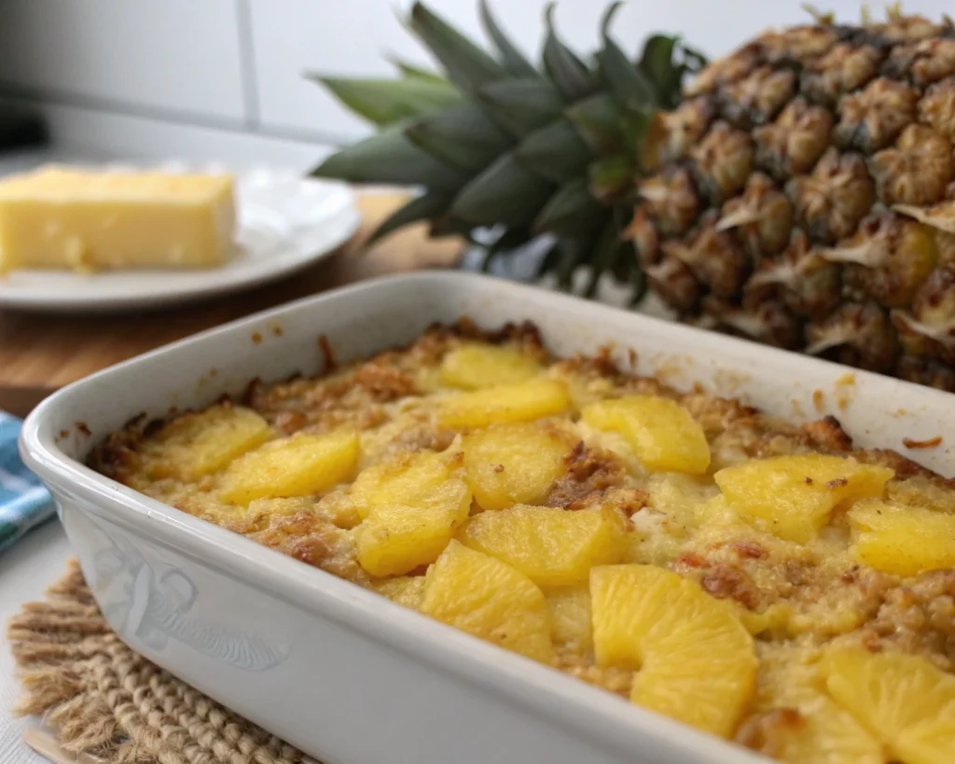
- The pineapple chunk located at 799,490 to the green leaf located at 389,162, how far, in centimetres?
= 24.1
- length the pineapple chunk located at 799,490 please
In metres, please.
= 0.046
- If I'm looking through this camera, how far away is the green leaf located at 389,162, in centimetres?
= 57.5
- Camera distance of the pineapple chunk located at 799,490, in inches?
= 15.7
